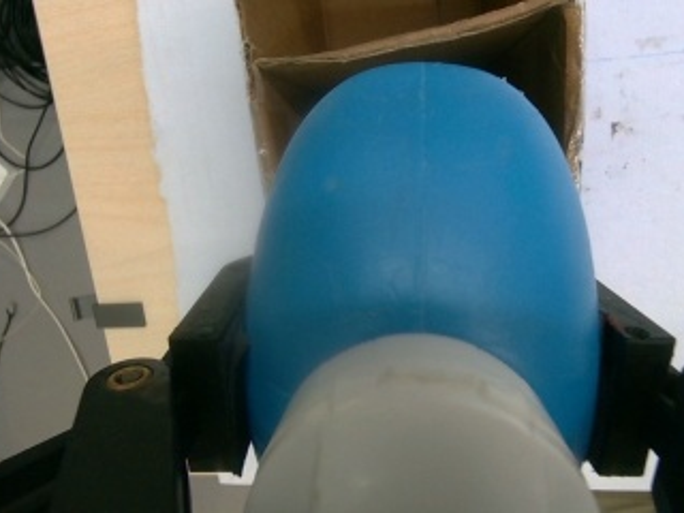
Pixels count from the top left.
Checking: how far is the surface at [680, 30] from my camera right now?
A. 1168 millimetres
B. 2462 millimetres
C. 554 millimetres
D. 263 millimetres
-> D. 263 millimetres
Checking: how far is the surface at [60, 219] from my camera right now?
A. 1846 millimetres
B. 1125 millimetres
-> B. 1125 millimetres
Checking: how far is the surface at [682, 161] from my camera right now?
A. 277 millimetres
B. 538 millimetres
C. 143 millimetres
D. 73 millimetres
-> A. 277 millimetres
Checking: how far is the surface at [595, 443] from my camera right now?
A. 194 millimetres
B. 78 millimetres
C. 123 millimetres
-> B. 78 millimetres
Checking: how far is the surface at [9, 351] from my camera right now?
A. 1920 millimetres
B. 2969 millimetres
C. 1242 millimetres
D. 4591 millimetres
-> C. 1242 millimetres
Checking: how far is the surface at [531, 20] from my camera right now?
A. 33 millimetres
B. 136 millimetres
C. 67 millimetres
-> B. 136 millimetres
